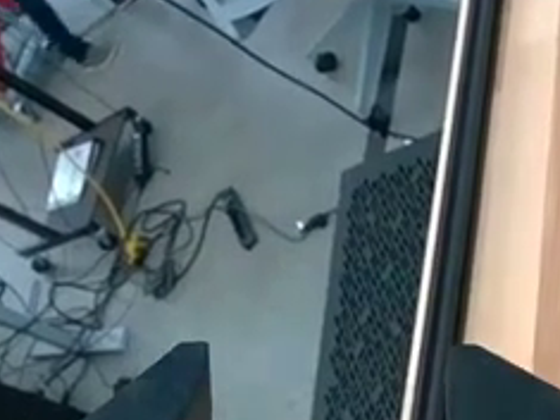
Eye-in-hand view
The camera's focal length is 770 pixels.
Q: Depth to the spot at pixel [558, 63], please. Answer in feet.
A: 1.9 ft
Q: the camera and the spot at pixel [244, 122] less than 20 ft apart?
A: yes
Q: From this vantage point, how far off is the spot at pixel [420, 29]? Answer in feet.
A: 7.0 ft
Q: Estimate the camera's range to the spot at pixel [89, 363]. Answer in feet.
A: 8.7 ft
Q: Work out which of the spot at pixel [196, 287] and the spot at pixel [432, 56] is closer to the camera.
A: the spot at pixel [432, 56]
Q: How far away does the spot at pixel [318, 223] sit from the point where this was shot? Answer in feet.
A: 6.9 ft
